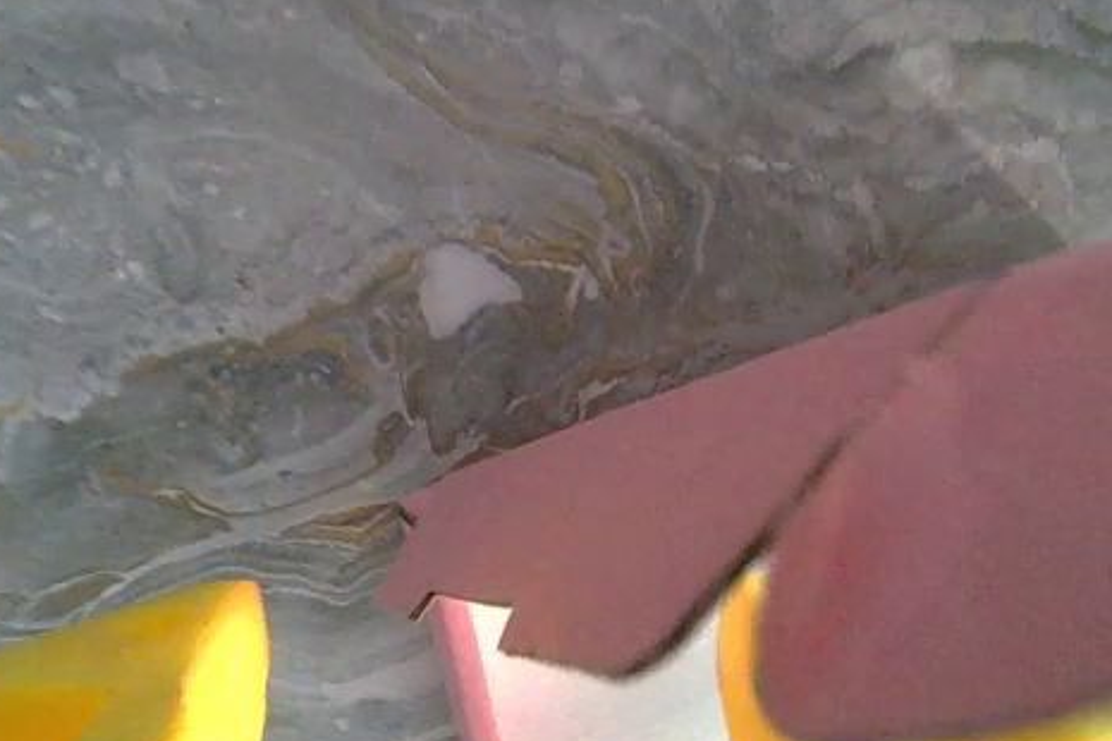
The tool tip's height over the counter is 9.8 centimeters.
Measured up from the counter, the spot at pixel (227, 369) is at 0.0 centimeters.
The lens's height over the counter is 18.9 centimeters.
